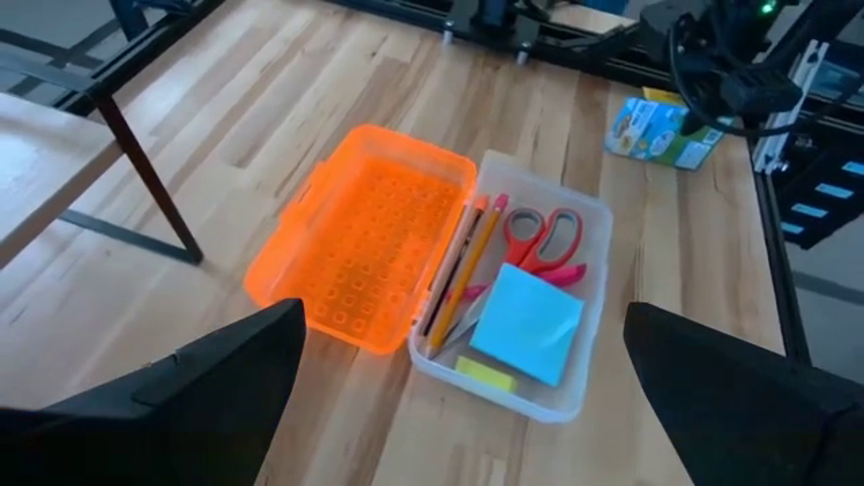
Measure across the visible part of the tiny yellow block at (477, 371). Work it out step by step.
Physical size ≈ 4.9 cm
Endpoints: (456, 362), (514, 387)
Apparent size = √((514 - 456)² + (387 - 362)²) = 63 px
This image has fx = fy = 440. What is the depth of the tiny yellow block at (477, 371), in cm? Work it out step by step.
Distance from the camera = focal length × physical size / apparent size = 440 × 4.9 / 63 = 34.2 cm
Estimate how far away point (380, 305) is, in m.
0.37
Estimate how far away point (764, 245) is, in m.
0.47
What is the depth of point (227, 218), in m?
0.41
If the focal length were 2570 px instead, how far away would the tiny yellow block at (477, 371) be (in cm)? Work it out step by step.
Distance from the camera = focal length × physical size / apparent size = 2570 × 4.9 / 63 = 199.9 cm
